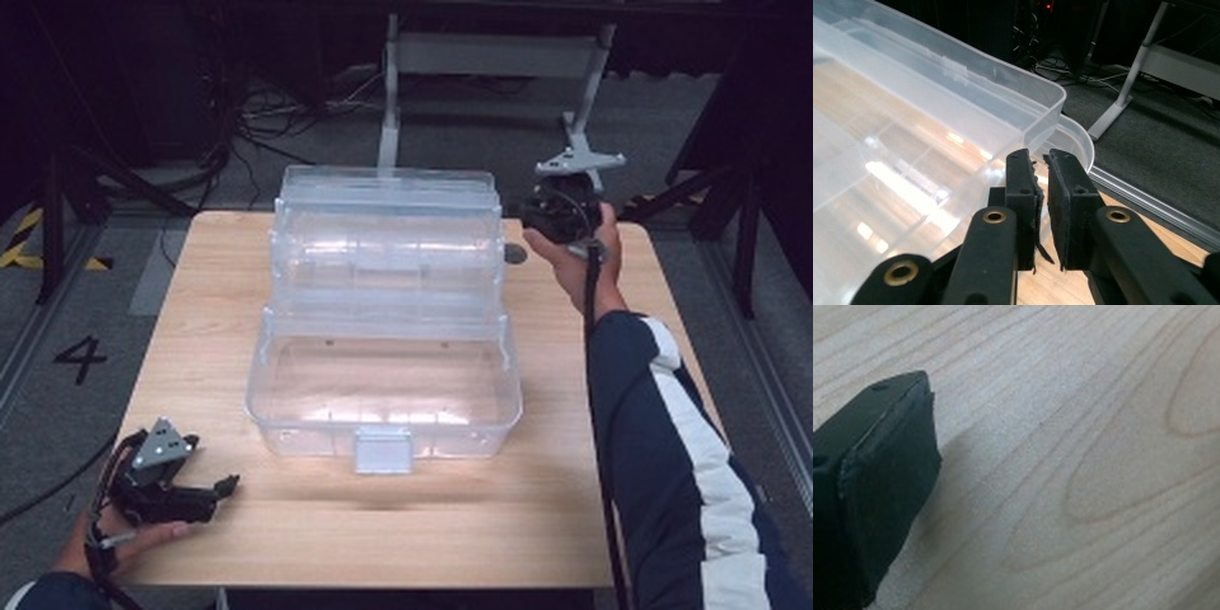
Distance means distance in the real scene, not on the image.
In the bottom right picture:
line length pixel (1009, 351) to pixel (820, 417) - 4.6 cm
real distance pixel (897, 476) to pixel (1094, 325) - 6.3 cm
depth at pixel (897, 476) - 7.9 cm
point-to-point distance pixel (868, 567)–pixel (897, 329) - 6.9 cm
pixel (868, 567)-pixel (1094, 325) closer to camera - pixel (868, 567)
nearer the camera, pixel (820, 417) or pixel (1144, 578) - pixel (1144, 578)
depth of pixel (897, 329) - 12.0 cm
